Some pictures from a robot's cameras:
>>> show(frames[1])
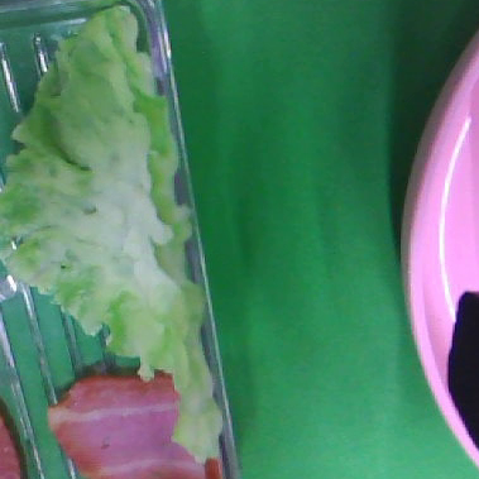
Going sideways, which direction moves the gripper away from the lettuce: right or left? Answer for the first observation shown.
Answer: right
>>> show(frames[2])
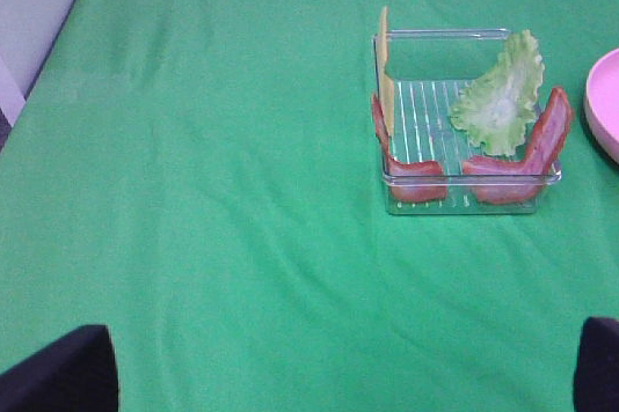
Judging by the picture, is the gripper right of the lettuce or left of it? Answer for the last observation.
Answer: left
